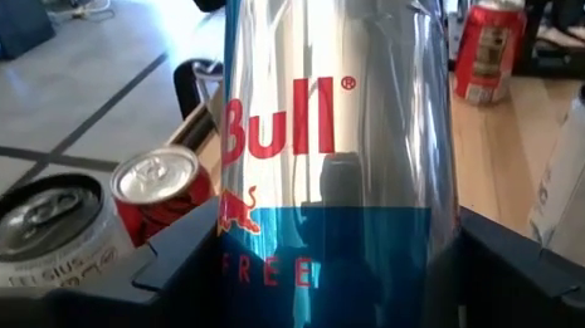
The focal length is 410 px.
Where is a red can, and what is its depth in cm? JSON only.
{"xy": [496, 19], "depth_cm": 43.8}
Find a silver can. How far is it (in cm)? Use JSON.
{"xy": [52, 236], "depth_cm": 17.3}
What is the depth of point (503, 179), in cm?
40.3
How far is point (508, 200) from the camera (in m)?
0.38
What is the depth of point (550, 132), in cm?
45.8
